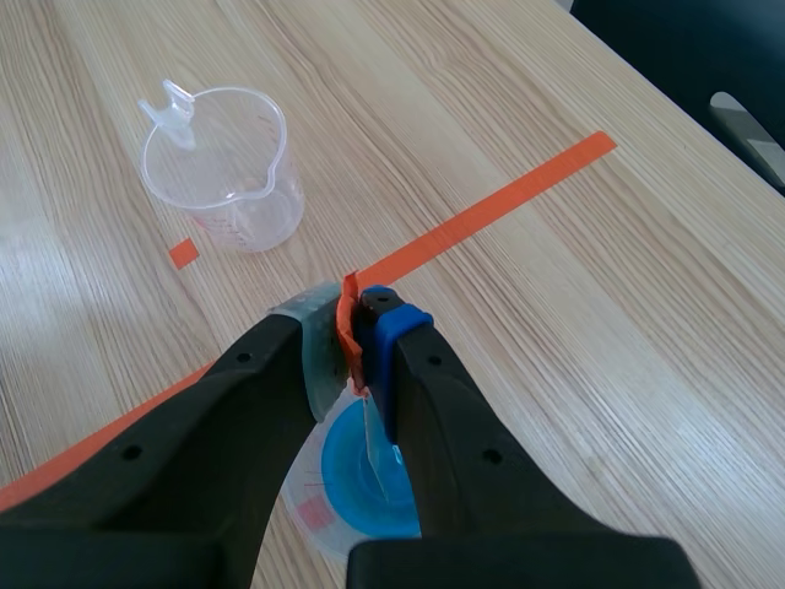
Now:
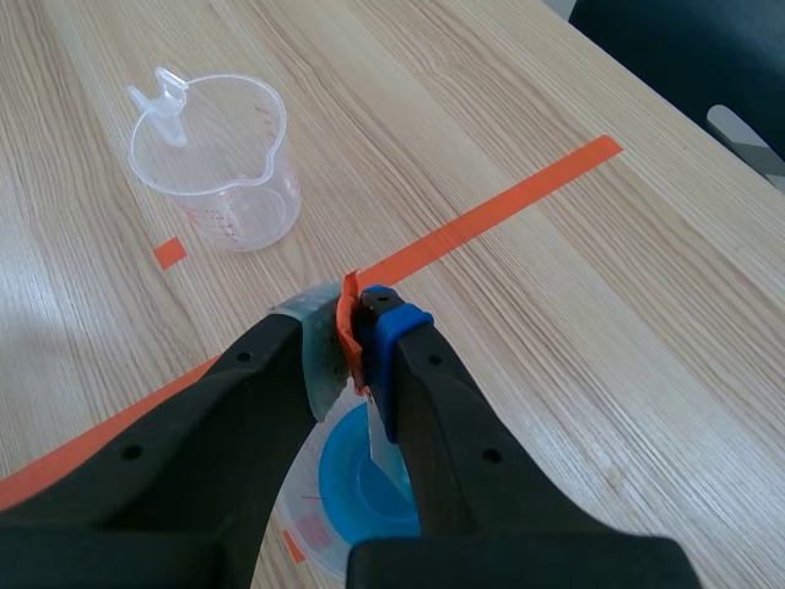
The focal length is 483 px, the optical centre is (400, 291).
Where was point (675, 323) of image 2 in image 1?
[659, 319]
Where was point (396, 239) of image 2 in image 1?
[395, 239]
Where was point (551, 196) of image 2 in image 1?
[545, 194]
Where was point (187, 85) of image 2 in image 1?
[193, 98]
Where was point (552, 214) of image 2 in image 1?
[545, 211]
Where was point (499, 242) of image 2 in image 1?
[493, 240]
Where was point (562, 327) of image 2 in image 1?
[551, 323]
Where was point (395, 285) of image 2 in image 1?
[394, 284]
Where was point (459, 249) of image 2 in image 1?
[454, 248]
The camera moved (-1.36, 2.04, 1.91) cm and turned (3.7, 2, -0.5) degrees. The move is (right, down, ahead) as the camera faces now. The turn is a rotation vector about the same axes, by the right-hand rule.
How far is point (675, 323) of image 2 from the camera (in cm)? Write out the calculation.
Same point in image 1: (659, 319)
Lens distortion: small
Without the rotation = (659, 319) rotated by (-3.7, -2, 0.5) degrees = (639, 352)
Shift in x = 639 - 675 = -36 px
Pixels from centre = 639 - 400 = 239 px
Depth = (focal length * move right - pixels from centre * move ahead) / shift = (483 * (-1.36) - 239 * 1.91) / (-36) = (-656.88 - 456.49) / (-36) = -1113.37 / (-36) = 30.9 cm
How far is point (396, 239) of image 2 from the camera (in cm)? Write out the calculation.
Same point in image 1: (395, 239)
Lens distortion: small
Without the rotation = (395, 239) rotated by (-3.7, -2, 0.5) degrees = (379, 270)
Shift in y = 270 - 239 = 31 px
Pixels from centre = 270 - 291 = -21 px
Depth = (focal length * move down - pixels from centre * move ahead) / shift = (483 * 2.04 - (-21) * 1.91) / 31 = (985.32 - (-40.11)) / 31 = 1025.43 / 31 = 33.1 cm
